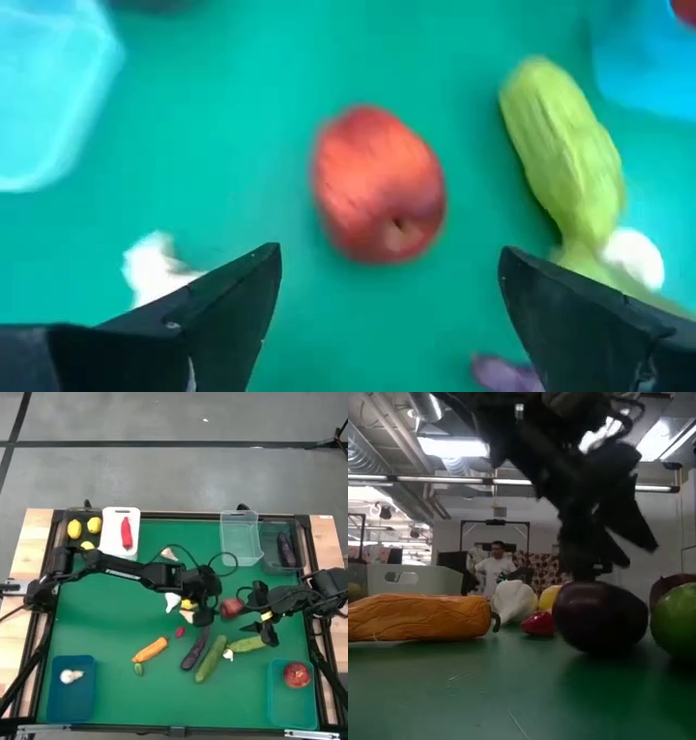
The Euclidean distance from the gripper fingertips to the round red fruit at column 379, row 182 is 6 cm.
